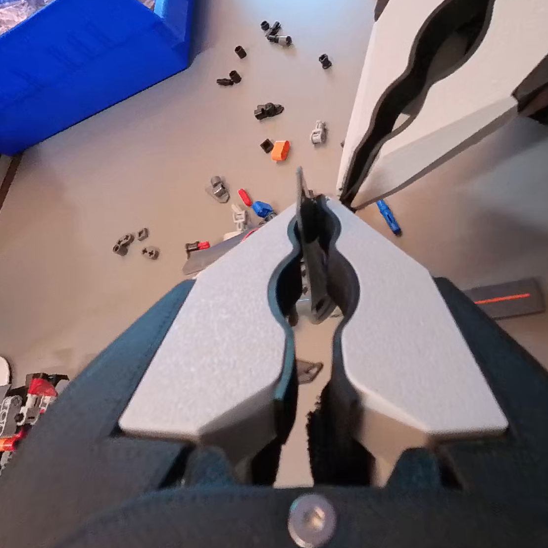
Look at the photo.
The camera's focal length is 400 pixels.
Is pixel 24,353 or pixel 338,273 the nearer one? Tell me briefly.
Closer: pixel 338,273

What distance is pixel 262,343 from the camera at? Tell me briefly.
Somewhere near 0.080 metres.

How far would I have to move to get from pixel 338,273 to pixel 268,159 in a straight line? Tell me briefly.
0.202 metres or so.

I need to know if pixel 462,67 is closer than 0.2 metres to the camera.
yep

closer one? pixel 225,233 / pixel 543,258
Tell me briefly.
Looks like pixel 543,258.

